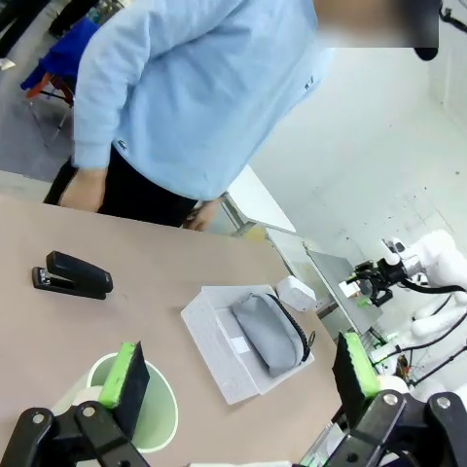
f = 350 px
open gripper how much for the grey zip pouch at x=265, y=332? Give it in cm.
About 10.4cm.
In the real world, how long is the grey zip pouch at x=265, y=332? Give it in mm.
I'd guess 189mm.
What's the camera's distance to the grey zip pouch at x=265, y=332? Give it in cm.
I'd estimate 74.0cm.
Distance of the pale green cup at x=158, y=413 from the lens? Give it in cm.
I'd estimate 28.8cm.
